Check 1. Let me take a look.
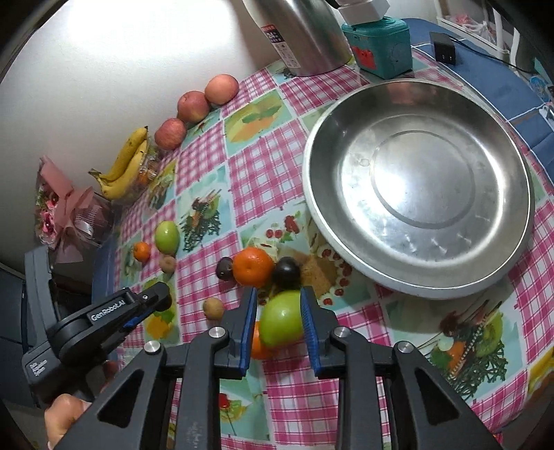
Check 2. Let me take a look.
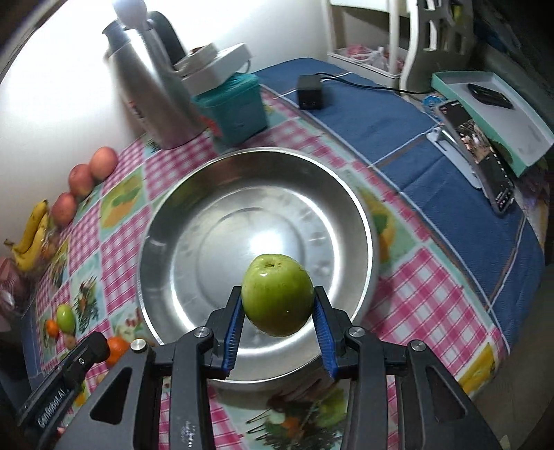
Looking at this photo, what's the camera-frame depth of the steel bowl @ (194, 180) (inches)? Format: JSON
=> {"value_in": 8.9}
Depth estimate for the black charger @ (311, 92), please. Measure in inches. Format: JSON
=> {"value_in": 10.1}
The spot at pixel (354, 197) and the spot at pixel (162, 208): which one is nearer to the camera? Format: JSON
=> {"value": "spot at pixel (354, 197)"}
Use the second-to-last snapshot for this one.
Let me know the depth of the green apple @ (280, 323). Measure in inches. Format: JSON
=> {"value_in": 5.7}
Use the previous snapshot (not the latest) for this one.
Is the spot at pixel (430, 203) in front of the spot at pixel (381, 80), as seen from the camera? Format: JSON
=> {"value": true}
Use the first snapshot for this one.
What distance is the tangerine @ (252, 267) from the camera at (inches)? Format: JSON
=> {"value_in": 7.4}
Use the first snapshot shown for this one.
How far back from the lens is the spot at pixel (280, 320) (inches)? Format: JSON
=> {"value_in": 5.7}
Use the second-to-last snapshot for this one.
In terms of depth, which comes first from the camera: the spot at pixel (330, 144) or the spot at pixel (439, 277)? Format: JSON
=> {"value": "spot at pixel (439, 277)"}
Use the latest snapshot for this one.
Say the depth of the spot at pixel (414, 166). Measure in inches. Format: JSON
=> {"value_in": 8.4}
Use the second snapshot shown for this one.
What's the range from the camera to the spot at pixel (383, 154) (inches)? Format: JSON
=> {"value_in": 8.9}
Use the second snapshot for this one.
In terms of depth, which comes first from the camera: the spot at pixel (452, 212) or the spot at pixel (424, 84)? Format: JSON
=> {"value": "spot at pixel (452, 212)"}
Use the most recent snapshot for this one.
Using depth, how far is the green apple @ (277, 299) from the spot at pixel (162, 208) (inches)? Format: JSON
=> {"value_in": 7.5}
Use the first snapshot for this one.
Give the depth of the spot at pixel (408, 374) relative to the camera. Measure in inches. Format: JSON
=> {"value_in": 2.0}
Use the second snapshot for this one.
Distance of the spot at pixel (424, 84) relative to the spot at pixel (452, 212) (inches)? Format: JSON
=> {"value_in": 11.1}
